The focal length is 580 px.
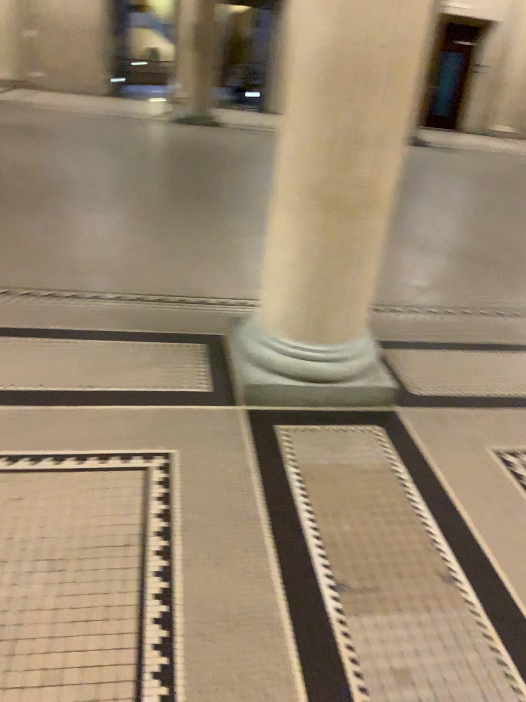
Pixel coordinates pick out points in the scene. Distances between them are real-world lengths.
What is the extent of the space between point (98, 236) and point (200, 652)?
361 cm

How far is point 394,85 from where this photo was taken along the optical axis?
2.14m

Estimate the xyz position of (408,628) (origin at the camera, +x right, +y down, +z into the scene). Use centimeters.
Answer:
(41, 81, 165)

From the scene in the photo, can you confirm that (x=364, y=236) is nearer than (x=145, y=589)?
No

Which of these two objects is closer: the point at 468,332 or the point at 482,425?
the point at 482,425

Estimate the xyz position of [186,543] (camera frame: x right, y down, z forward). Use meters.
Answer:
(-0.24, 0.63, 1.85)

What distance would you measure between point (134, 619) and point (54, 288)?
2416 mm

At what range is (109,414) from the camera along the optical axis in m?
2.41

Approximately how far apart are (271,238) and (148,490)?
1173 millimetres

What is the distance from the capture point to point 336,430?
98.6 inches

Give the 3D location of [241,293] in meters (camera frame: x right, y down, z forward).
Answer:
(-0.13, -0.32, 3.70)

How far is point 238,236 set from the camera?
4773mm

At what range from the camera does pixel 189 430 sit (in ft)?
7.79

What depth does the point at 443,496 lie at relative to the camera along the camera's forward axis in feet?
7.18

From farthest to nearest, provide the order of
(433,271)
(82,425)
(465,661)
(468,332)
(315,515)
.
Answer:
(433,271), (468,332), (82,425), (315,515), (465,661)

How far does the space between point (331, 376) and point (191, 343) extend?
84 centimetres

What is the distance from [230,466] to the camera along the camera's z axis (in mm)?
2217

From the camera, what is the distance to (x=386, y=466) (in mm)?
2320

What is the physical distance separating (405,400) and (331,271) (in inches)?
30.5

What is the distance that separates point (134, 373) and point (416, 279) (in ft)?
8.24

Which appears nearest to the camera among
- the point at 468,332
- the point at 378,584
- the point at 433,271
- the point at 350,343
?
the point at 378,584

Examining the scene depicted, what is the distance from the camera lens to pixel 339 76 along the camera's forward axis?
215cm

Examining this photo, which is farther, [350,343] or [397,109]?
[350,343]
